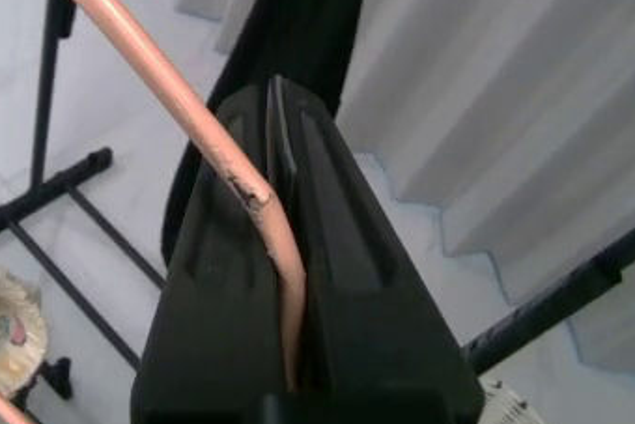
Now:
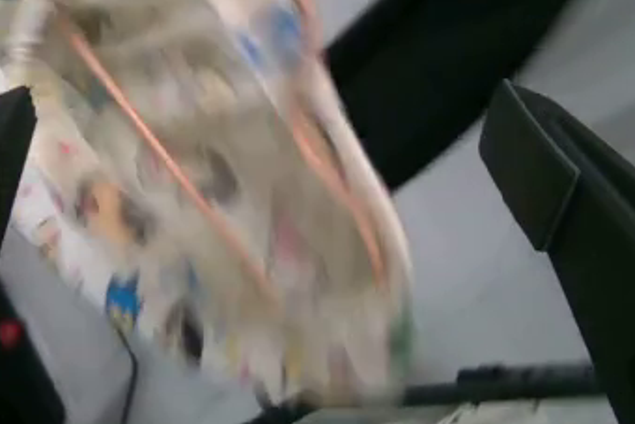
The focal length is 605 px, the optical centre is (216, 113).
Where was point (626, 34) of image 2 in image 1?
[449, 46]
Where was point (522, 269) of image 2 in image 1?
[450, 281]
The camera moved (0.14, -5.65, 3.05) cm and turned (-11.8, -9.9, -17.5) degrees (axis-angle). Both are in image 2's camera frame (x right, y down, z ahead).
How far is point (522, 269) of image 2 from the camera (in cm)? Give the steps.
Match in image 1: (450, 281)
Lens distortion: small
Without the rotation = (450, 281) rotated by (11.8, 9.9, 17.5) degrees = (517, 241)
Parallax in y = 241 − 269 = -28 px
Pixels from centre = 241 − 113 = 128 px
Depth = (focal length × move down − pixels from centre × move ahead) / parallax = (605 × (-5.65) − 128 × 3.05) / (-28) = (-3418.25 − 390.4) / (-28) = -3808.65 / (-28) = 136.0 cm
